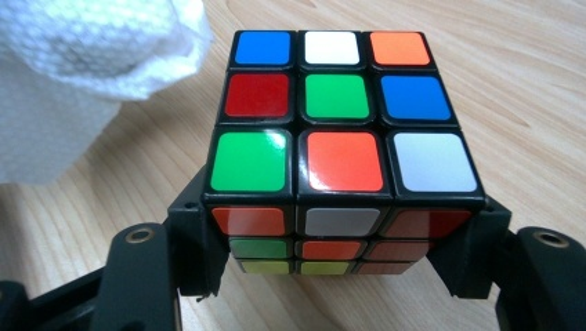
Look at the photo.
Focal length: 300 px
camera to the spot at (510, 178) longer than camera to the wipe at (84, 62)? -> yes
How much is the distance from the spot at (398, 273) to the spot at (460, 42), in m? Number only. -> 0.186
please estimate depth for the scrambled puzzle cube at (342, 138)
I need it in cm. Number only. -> 6.8
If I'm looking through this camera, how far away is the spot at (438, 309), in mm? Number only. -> 116
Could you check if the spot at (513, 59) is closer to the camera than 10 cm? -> no
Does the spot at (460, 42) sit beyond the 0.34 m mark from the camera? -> no
